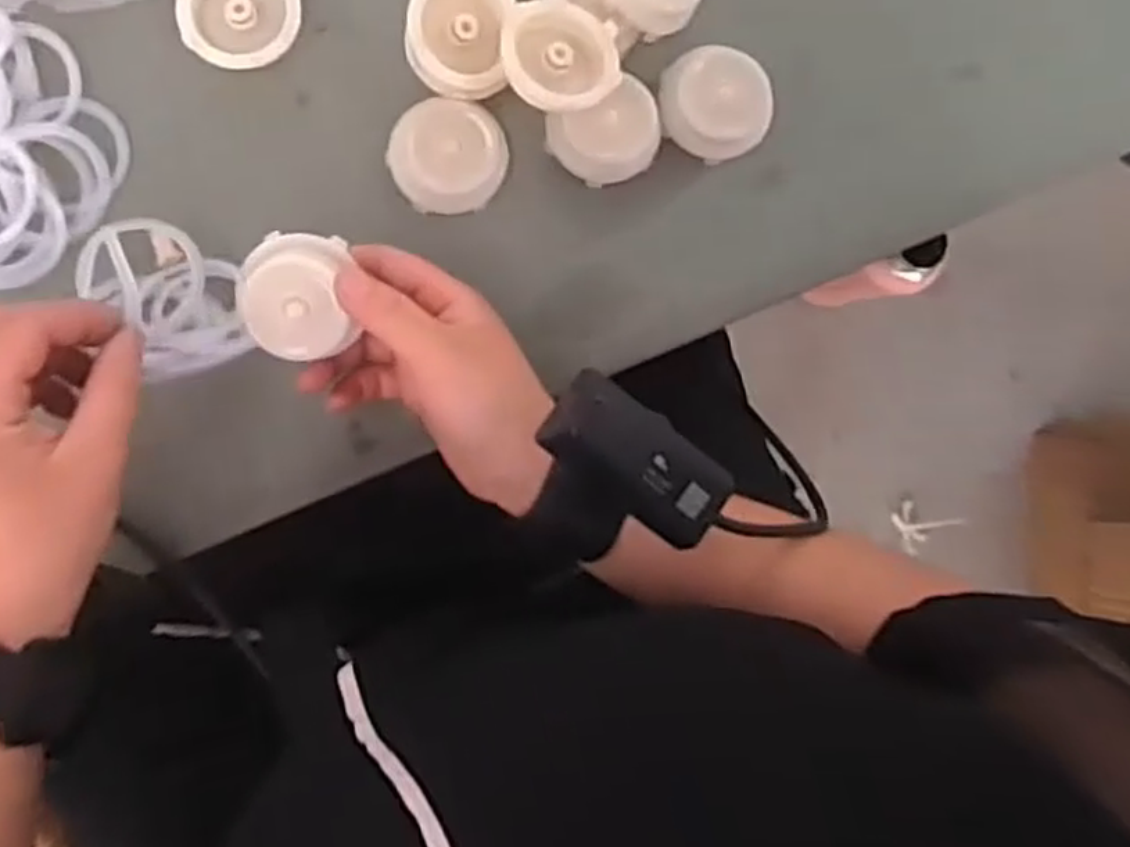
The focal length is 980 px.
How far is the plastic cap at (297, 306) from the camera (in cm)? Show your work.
Edges: (297, 233), (297, 363)
Physical size ~ 5.3 cm
Size in pixels = 363 - 233 = 130 px
Distance = focal length * physical size / size in pixels = 980 * 5.3 / 130 = 40.0 cm
